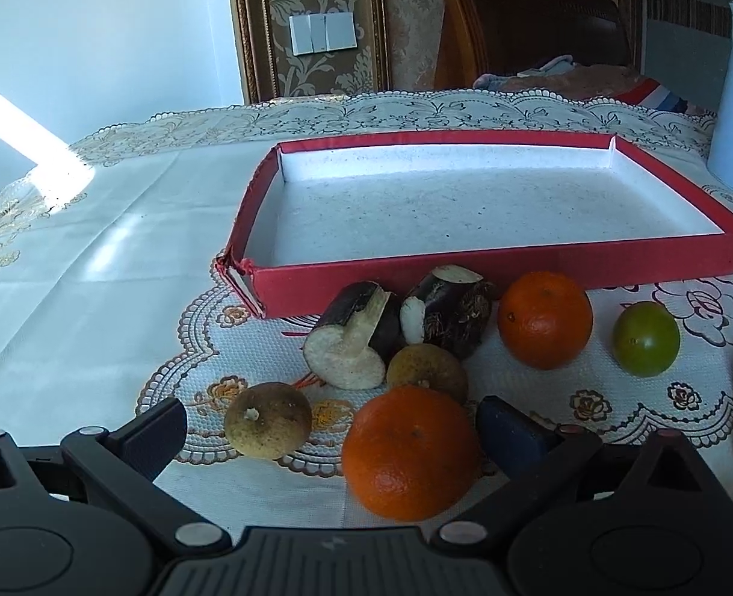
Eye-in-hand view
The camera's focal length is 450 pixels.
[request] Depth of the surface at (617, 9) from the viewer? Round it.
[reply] 195 cm
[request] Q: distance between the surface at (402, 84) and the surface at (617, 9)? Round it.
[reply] 195 cm
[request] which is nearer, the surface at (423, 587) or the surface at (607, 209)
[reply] the surface at (423, 587)
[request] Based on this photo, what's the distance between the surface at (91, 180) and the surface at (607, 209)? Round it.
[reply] 51 cm
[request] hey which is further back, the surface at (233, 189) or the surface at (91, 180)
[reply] the surface at (91, 180)
